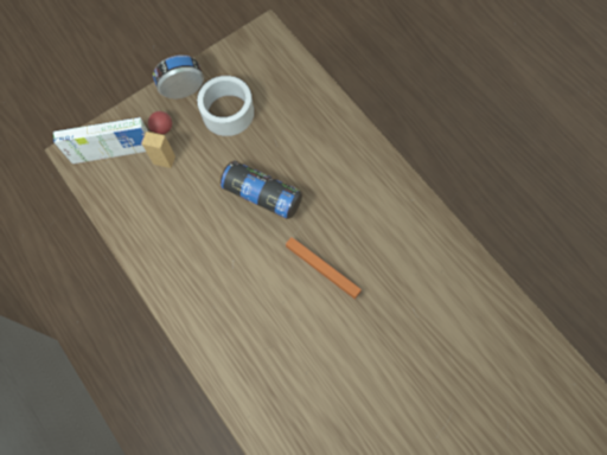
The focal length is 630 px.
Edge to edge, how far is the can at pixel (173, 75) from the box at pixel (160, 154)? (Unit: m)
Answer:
0.099
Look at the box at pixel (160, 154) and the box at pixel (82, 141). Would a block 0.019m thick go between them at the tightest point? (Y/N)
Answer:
N
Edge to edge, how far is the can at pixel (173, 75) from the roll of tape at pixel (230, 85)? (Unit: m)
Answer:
0.017
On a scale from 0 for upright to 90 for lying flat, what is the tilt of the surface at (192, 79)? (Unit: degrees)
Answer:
0
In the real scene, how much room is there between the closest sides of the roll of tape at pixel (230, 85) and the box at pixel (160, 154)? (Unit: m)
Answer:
0.079
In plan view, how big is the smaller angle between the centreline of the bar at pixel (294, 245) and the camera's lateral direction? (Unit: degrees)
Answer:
39
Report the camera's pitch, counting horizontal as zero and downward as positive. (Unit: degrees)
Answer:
70
